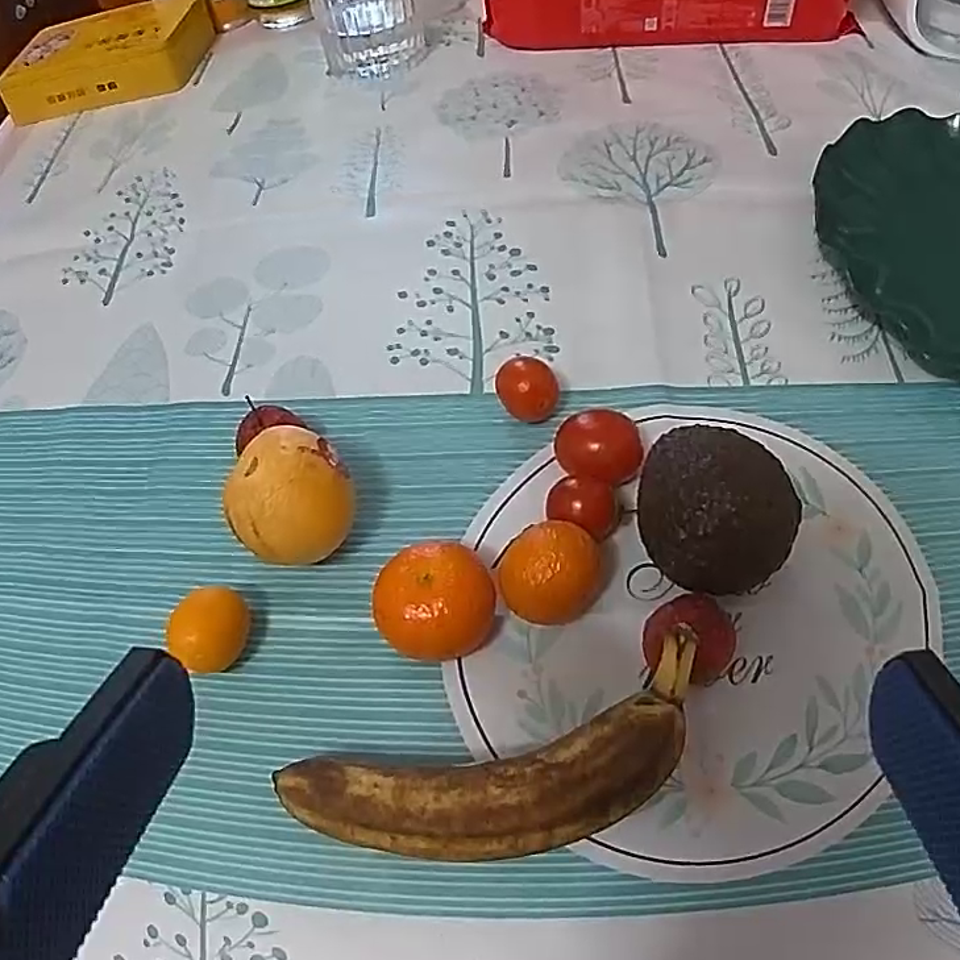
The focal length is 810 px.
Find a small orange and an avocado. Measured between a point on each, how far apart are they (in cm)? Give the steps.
Small orange: pixel (435, 602), depth ≈ 28.5 cm
Avocado: pixel (720, 512), depth ≈ 28.4 cm
Gap in the image plane ≈ 10.7 cm
Depth gap = 28.5 - 28.4 = 0.1 cm
Distance = sqrt(gap in the image plane^2 + depth gap^2) = sqrt(10.7^2 + 0.1^2) = 10.7 cm
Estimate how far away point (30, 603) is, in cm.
32.4
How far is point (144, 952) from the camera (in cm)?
23.7
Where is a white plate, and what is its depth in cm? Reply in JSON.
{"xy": [778, 774], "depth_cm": 27.1}
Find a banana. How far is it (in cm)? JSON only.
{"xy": [494, 810], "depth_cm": 24.1}
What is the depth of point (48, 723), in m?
0.292
